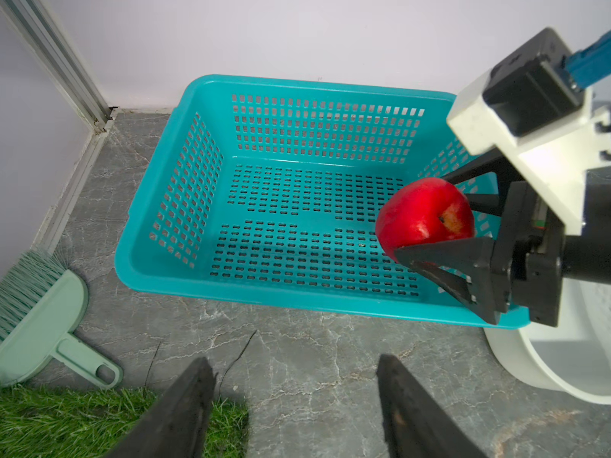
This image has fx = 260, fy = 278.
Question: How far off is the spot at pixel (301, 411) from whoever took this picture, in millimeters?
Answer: Roughly 259 mm from the viewpoint.

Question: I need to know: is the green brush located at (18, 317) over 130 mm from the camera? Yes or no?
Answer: yes

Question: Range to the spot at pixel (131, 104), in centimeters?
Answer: I'd estimate 45.2 cm.

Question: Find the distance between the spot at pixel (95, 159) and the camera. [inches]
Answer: I'd say 15.0 in.

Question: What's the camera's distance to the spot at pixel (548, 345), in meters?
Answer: Looks like 0.306 m.

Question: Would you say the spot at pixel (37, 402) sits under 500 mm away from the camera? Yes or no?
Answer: yes

